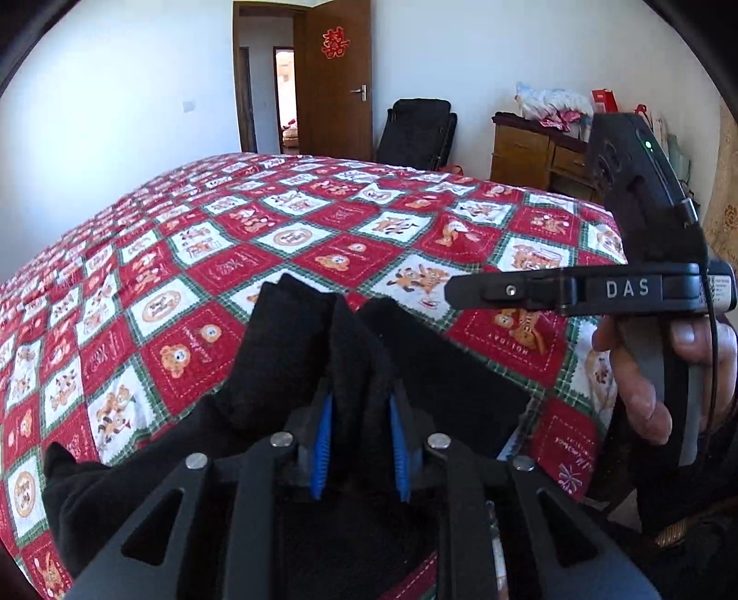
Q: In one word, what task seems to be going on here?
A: Folding
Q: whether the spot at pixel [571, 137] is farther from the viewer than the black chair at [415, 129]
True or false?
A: False
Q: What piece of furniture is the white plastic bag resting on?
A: The wooden dresser
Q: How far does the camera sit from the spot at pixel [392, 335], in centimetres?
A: 19.3
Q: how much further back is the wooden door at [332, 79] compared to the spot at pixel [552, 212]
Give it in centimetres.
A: 147.7
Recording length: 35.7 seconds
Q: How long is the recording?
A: The recording is 35.7 seconds long.
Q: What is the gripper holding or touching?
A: A black cloth or garment
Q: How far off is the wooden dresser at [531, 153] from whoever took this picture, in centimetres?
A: 98.2
